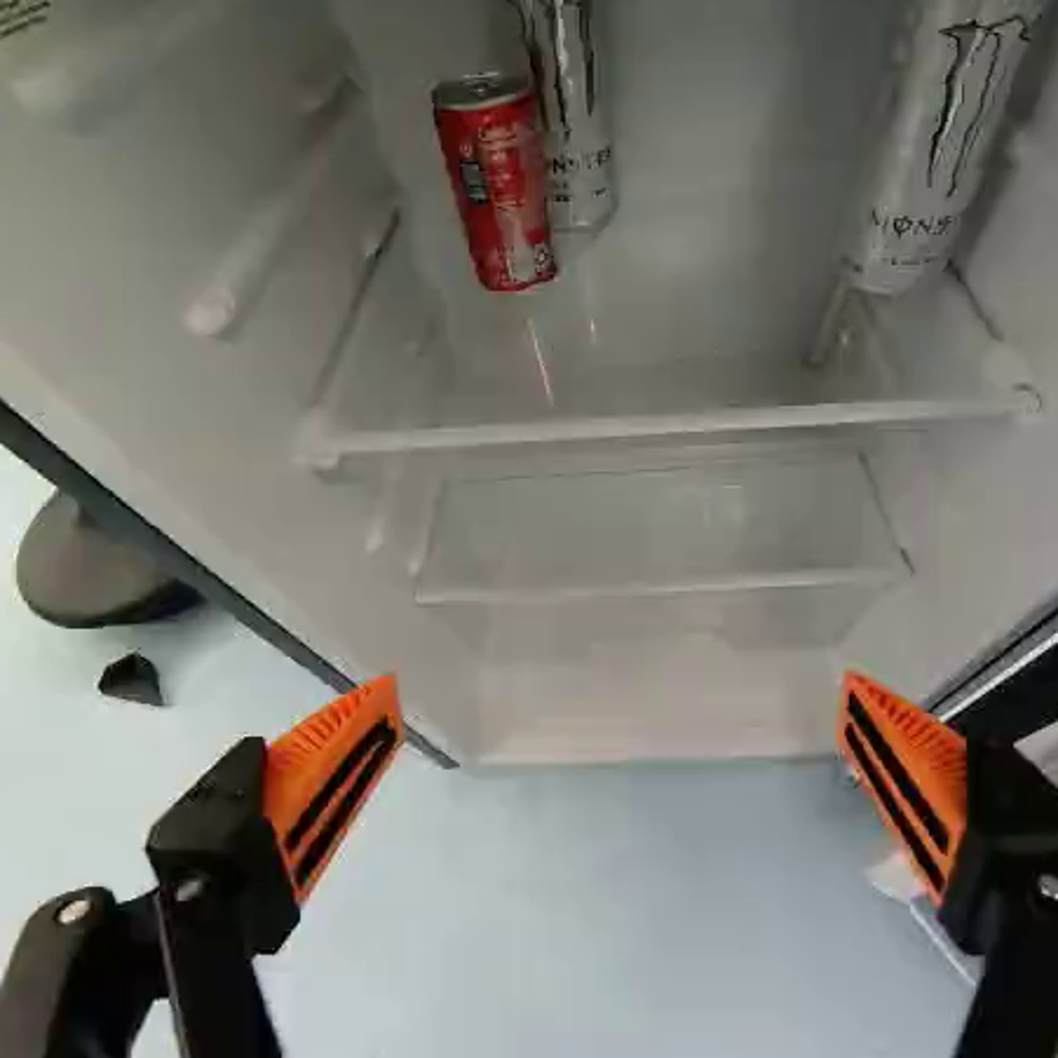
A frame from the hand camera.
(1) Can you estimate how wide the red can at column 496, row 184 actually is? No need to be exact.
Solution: 2 inches or so.
